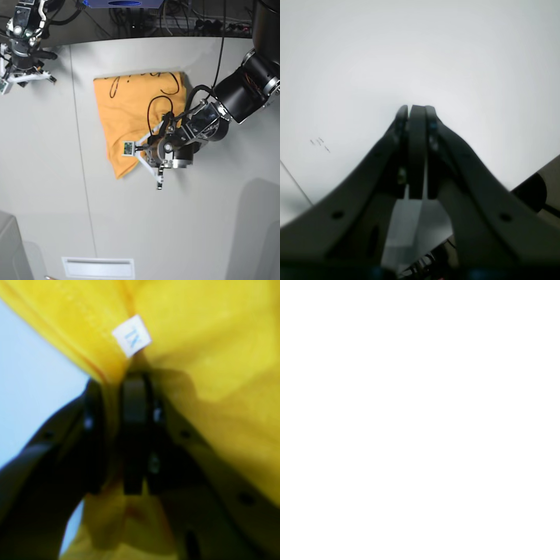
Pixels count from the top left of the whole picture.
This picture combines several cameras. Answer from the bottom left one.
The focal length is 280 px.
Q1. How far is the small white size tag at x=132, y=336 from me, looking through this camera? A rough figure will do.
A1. It's about 11 centimetres away.

